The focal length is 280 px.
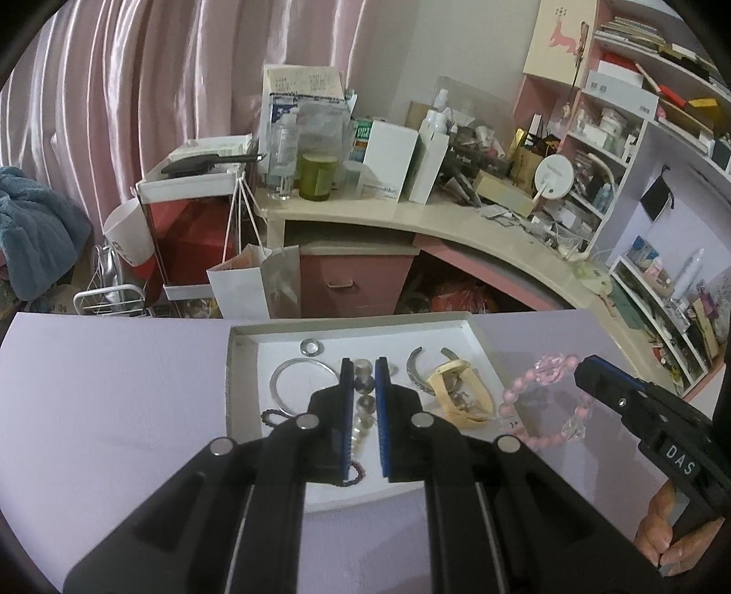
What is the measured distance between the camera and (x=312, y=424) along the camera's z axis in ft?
0.255

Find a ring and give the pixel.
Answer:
(312, 347)

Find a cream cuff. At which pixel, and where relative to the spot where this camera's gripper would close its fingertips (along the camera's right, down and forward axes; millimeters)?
(462, 398), offset (110, 77, 158)

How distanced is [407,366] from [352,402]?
22.2 centimetres

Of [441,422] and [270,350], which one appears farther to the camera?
[270,350]

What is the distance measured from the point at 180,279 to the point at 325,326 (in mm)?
440

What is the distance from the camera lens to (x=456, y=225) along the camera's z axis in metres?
0.664

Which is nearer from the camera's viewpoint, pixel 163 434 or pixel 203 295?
pixel 163 434

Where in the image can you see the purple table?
(114, 366)

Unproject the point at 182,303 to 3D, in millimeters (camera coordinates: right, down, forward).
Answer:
(-441, 11, 580)

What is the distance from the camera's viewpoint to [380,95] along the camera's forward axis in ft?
2.447

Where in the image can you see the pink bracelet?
(544, 402)

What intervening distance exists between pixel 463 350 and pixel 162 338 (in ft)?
1.209

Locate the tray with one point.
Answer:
(238, 366)

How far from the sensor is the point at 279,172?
51.2 centimetres

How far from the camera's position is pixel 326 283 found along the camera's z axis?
2.306ft

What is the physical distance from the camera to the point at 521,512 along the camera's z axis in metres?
0.041

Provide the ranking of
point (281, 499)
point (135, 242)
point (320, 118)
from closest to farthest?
point (281, 499) → point (135, 242) → point (320, 118)

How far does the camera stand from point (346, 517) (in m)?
0.180

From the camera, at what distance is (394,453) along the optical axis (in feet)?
0.224

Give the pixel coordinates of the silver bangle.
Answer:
(302, 384)

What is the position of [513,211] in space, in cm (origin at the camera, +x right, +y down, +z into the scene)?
(50.2, -29.4, 81.9)

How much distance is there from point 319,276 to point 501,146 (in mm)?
866
